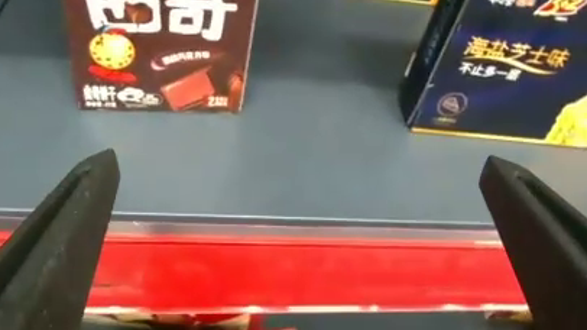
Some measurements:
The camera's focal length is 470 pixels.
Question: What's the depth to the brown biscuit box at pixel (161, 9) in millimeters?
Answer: 222 millimetres

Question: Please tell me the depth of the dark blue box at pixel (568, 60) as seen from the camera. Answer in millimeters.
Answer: 272 millimetres

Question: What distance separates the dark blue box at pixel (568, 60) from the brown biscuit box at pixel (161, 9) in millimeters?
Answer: 222 millimetres

